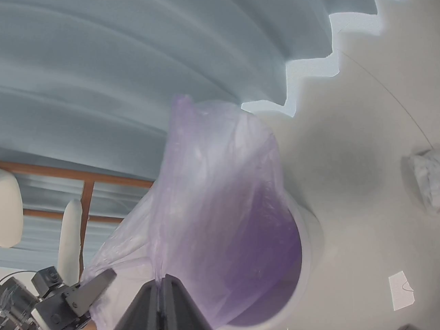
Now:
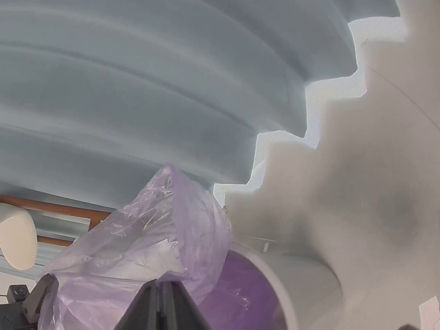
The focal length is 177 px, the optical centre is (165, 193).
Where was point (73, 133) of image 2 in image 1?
[79, 87]
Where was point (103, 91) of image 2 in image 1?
[110, 51]
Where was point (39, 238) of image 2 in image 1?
[25, 211]
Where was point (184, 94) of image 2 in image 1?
[182, 61]
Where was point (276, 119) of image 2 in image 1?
[261, 87]
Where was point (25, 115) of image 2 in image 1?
[31, 68]
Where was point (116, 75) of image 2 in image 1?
[123, 38]
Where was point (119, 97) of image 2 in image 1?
[125, 57]
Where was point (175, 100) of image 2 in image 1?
[174, 65]
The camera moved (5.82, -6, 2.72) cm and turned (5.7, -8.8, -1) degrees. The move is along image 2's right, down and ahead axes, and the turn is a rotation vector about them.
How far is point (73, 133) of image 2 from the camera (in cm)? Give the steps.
Match in image 1: (79, 87)
Lens distortion: too large to triangulate
Depth by eye ≈ 29.6 cm
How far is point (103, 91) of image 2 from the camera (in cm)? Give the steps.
Match in image 1: (110, 51)
Lens distortion: too large to triangulate
Depth by eye ≈ 29.1 cm
